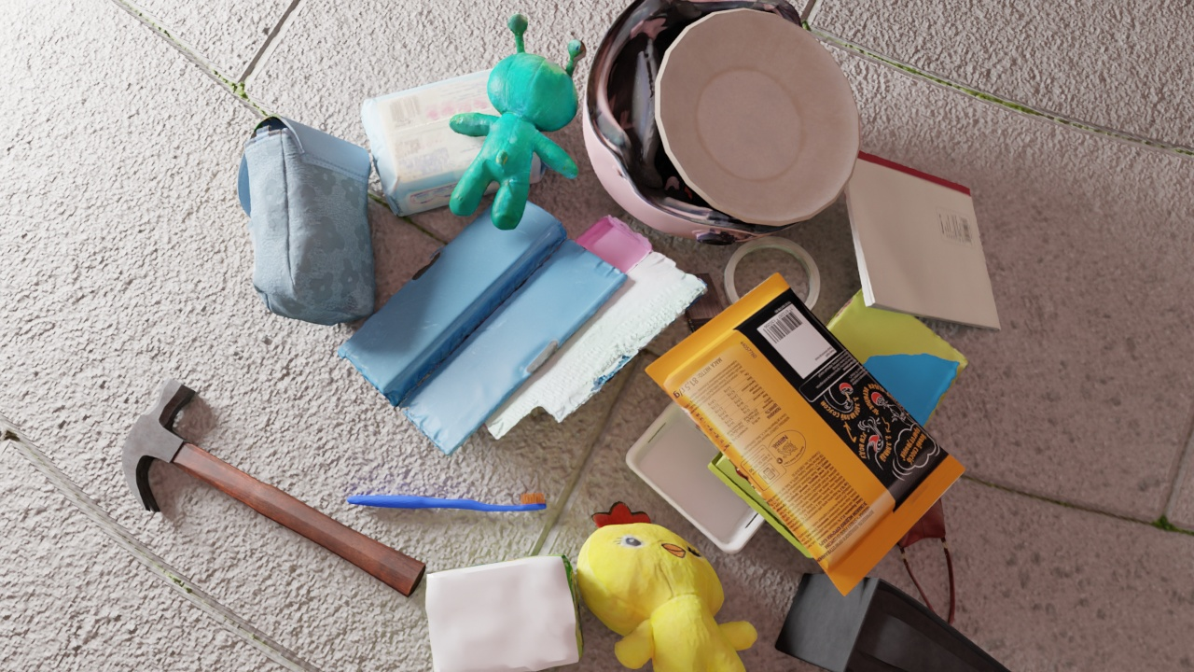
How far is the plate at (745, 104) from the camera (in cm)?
72.3
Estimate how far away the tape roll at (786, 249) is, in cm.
84.0
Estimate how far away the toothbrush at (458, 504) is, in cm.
78.4
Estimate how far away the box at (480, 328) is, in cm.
78.5
